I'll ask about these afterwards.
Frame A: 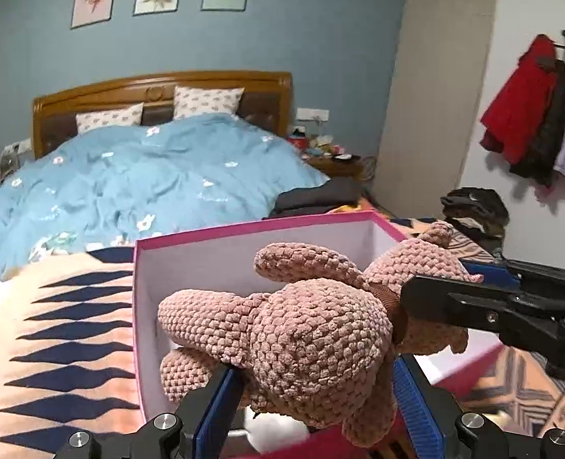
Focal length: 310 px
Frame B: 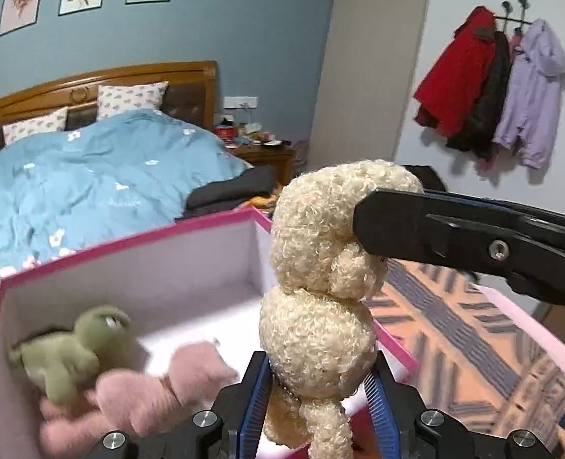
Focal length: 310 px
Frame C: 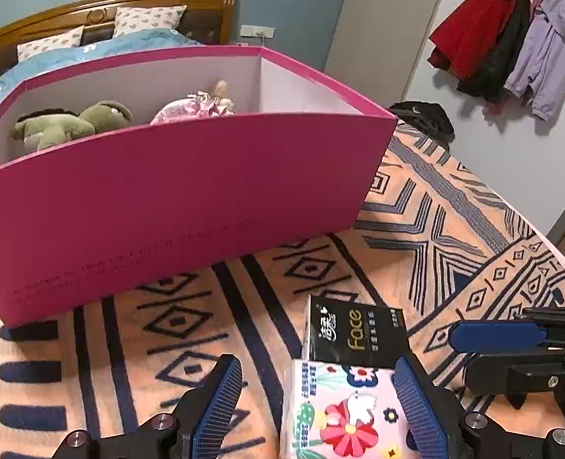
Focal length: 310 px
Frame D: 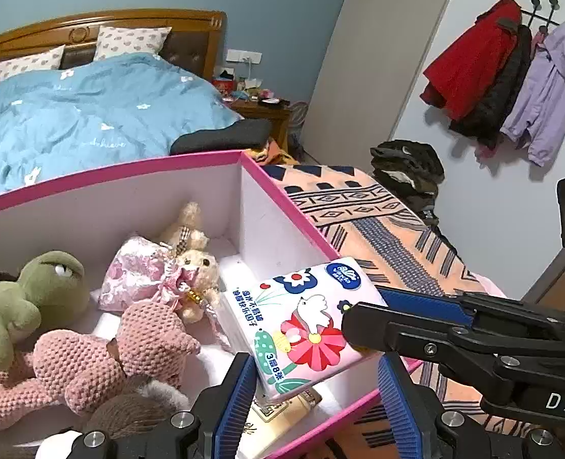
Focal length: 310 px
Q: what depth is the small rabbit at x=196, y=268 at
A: approximately 0.7 feet
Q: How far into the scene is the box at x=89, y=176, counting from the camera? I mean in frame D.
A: approximately 0.7 feet
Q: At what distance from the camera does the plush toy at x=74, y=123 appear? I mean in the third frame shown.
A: approximately 0.7 feet
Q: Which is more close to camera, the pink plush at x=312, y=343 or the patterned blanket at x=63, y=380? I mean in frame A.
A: the pink plush
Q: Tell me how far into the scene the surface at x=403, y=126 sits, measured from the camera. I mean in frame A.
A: approximately 6.8 feet
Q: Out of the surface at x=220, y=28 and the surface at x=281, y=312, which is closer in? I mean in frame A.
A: the surface at x=281, y=312
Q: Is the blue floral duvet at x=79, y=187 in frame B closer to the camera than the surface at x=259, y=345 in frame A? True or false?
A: false
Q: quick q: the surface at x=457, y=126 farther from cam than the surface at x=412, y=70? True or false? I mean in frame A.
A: false
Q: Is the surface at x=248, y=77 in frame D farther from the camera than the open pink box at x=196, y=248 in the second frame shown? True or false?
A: true
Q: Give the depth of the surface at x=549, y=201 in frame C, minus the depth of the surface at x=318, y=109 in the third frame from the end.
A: -4.1 feet
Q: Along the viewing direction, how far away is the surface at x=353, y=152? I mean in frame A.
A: approximately 7.8 feet
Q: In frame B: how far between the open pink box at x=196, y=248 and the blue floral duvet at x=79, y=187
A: approximately 2.6 feet
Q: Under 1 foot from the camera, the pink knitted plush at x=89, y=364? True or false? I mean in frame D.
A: true
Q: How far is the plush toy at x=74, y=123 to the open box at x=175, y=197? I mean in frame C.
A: approximately 0.5 feet
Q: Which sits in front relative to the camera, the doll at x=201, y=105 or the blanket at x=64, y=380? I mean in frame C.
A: the blanket
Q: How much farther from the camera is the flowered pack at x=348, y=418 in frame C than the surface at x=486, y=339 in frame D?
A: 0.1 feet
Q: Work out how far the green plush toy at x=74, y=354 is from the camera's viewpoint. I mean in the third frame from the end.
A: approximately 0.6 feet
